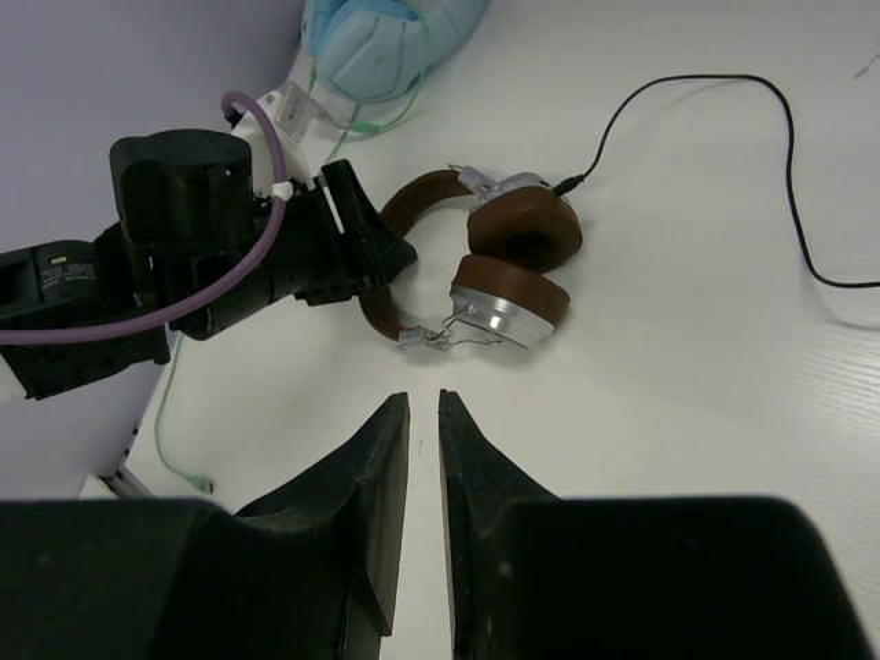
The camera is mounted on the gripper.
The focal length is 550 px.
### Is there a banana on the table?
No, there isn't one.

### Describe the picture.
A black robot arm with a purple cable reaches over brown and silver headphones on a white table, with the camera's own black gripper in the foreground and a light blue object at the top.

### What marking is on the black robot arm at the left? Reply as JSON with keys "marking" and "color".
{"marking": "small printed text", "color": "light grey"}

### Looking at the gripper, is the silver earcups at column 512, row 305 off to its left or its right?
Right

